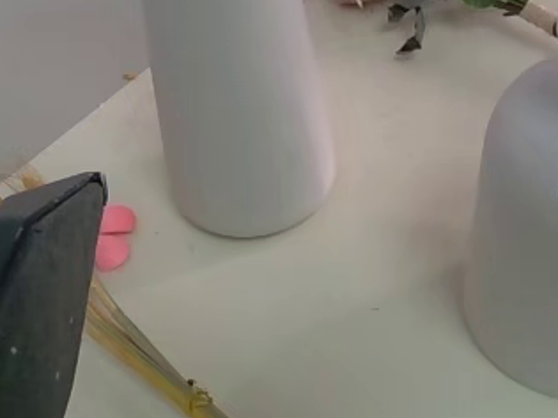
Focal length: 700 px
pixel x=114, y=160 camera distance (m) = 0.37
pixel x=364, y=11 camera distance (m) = 0.43
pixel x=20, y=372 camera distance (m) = 0.07
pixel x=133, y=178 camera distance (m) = 0.36
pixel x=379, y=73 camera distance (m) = 0.39
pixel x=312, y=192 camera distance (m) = 0.32
